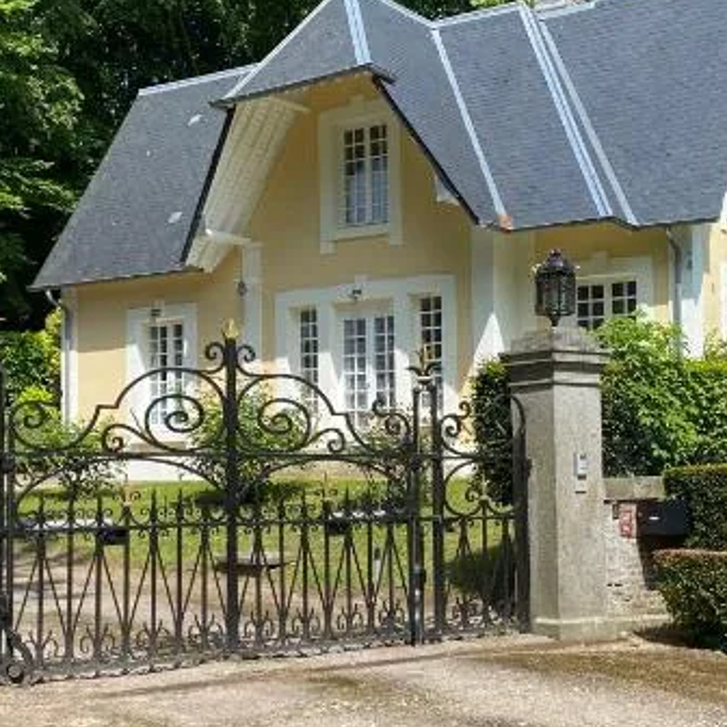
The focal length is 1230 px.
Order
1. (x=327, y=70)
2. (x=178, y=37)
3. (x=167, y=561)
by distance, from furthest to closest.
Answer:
(x=178, y=37) → (x=327, y=70) → (x=167, y=561)

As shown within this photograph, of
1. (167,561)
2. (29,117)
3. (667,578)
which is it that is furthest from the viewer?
(29,117)

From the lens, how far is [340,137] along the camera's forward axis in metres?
19.8

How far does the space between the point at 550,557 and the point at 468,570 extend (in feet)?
2.05

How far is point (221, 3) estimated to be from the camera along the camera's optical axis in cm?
3028

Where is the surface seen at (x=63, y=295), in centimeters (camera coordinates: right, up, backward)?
(-560, 126, -2341)

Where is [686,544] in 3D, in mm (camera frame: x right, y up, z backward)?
(2526, -1410, -9485)

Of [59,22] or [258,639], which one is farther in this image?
[59,22]

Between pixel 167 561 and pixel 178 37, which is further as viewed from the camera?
pixel 178 37

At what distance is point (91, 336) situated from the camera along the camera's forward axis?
23100mm

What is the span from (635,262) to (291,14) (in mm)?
16973

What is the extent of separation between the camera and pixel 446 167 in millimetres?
17435

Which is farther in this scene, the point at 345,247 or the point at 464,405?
the point at 345,247

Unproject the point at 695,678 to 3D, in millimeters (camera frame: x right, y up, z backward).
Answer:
(2073, -1965, -7549)

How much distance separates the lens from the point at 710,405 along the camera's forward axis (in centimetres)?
1137

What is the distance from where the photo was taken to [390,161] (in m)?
19.1

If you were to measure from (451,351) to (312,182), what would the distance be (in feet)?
12.7

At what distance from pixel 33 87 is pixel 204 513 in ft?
67.9

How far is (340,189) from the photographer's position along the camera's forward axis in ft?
65.2

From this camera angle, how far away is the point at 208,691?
7.06 metres

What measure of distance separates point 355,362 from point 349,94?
4190 millimetres

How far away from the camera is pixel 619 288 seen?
1778cm

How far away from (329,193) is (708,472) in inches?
453
